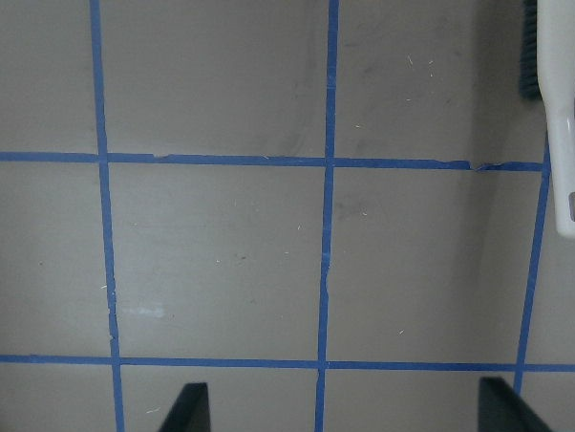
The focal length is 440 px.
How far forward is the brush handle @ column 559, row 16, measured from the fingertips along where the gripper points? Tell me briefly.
About 27.0cm, forward only.
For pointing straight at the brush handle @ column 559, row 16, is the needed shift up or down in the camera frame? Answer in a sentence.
It has to go up to point at the brush handle @ column 559, row 16.
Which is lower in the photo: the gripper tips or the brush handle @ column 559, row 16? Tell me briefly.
The gripper tips are lower in the photo.
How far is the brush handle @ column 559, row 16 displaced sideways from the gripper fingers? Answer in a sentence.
I'd say 21.5cm right.
